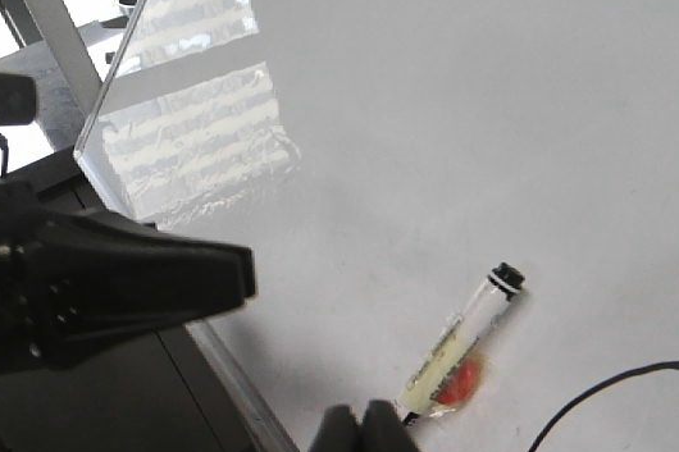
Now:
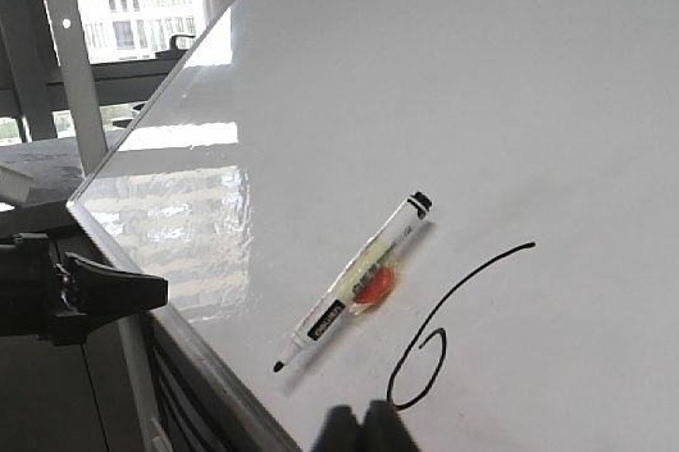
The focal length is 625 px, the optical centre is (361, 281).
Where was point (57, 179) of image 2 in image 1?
[58, 112]
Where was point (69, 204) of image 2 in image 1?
[76, 154]
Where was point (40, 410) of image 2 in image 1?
[102, 353]
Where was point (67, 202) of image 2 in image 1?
[73, 151]
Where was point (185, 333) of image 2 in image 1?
[232, 372]
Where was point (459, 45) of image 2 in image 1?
out of view
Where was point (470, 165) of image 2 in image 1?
[571, 205]
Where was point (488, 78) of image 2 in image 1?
[585, 54]
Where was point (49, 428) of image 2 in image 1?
[115, 366]
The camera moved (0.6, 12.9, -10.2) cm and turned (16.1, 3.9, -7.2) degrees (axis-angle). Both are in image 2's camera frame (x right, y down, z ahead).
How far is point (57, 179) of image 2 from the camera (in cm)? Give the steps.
Same point in image 1: (58, 112)
Lens distortion: small
With the camera's turn undone = (58, 112) rotated by (-16.1, -3.9, 7.2) degrees = (31, 250)
Shift in y = 250 − 179 = 71 px
Pixels from centre = 250 − 281 = -31 px
Depth = (focal length × move down − pixels from centre × move ahead) ÷ shift = (625 × 12.9 − (-31) × (-10.2)) ÷ 71 = (8062.5 − 316.2) ÷ 71 = 7746.3 ÷ 71 = 109.1 cm
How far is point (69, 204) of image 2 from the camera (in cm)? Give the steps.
Same point in image 1: (76, 154)
Lens distortion: small
With the camera's turn undone = (76, 154) rotated by (-16.1, -3.9, 7.2) degrees = (38, 292)
Shift in y = 292 − 204 = 88 px
Pixels from centre = 292 − 281 = 11 px
Depth = (focal length × move down − pixels from centre × move ahead) ÷ shift = (625 × 12.9 − 11 × (-10.2)) ÷ 88 = (8062.5 − (-112.2)) ÷ 88 = 8174.7 ÷ 88 = 92.9 cm
